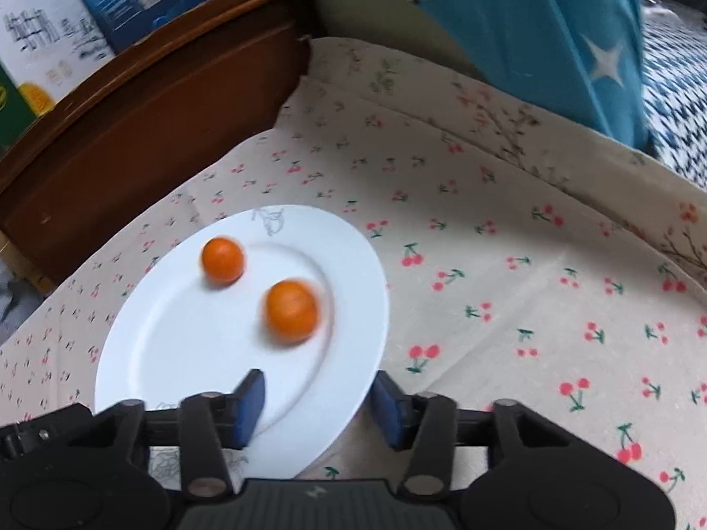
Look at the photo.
How wide is the orange at 290,301 where the fingers would close on it? About 2.8 centimeters.
Out of the white plate and the orange at 290,301, which is closer in? The orange.
depth of the cherry-print cloth About 16.1 centimeters.
